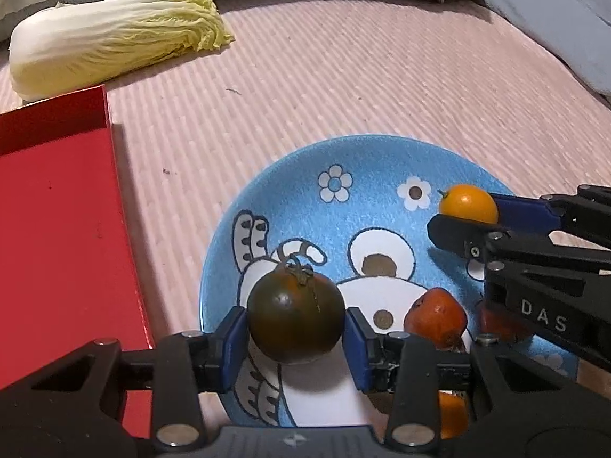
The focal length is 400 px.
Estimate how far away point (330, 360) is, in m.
0.18
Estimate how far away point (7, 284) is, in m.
0.18
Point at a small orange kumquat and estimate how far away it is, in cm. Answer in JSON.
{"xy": [467, 205], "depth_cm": 19.4}
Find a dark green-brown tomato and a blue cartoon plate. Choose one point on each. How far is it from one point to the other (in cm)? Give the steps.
Dark green-brown tomato: pixel (295, 318), depth ≈ 13.8 cm
Blue cartoon plate: pixel (350, 160), depth ≈ 22.6 cm
Offset in the image plane ≈ 7.7 cm
Depth offset = 22.6 - 13.8 = 8.8 cm
Total distance = √(offset in the image plane² + depth offset²) = √(7.7² + 8.8²) = 11.7 cm
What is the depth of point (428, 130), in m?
0.29
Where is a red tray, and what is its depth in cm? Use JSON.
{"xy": [18, 251], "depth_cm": 19.5}
